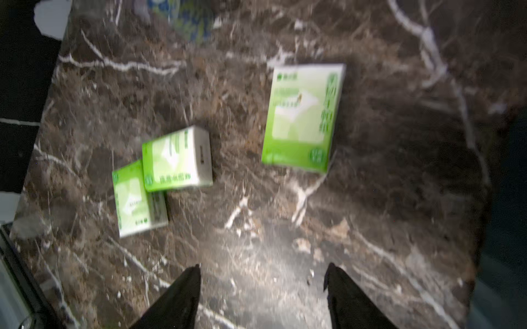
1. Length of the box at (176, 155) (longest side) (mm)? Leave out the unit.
74
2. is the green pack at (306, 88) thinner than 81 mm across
Yes.
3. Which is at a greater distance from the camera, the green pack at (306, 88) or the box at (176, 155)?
box
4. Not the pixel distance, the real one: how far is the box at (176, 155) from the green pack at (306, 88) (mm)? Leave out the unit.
131
